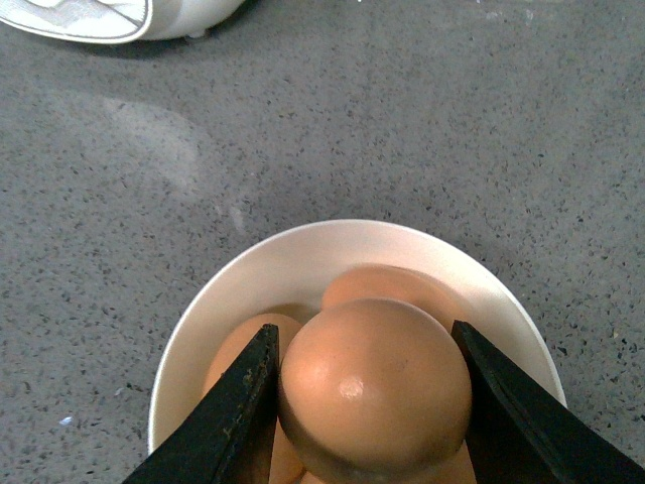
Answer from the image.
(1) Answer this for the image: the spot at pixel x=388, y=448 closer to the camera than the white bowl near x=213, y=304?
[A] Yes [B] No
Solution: A
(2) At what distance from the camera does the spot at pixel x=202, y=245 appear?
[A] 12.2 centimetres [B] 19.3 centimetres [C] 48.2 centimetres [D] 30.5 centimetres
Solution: B
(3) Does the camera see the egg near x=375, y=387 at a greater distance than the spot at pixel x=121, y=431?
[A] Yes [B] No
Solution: B
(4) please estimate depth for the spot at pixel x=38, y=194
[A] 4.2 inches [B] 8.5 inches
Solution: B
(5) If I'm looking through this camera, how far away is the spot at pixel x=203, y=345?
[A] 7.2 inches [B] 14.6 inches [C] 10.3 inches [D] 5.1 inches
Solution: D
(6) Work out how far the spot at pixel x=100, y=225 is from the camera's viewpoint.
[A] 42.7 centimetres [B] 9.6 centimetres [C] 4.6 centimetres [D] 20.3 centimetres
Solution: D
